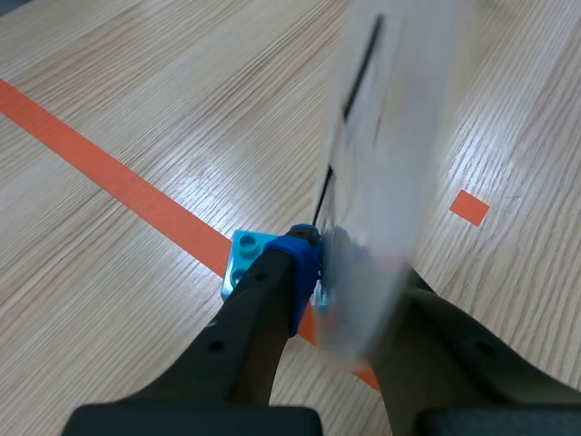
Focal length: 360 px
Camera-to-surface at (244,381) range (millimetres)?
=> 69
Calculate the distance from the surface at (244,381) to the surface at (312,148). Give it in millimetres.
=> 196
i need the depth for the surface at (477,302)
Give it in millimetres.
=> 196
How far is the surface at (139,82) from me, looking through this camera (millimetres)?
=> 271
How far are the surface at (211,167) and the surface at (139,82) from each other (millimetres)?
=> 103
How far is the surface at (211,167) from where the picture was taken (millimetres)?
=> 235
the depth at the surface at (312,148) (millimetres)?
=> 245
depth from camera for the surface at (324,393)
Give it in millimetres.
=> 173
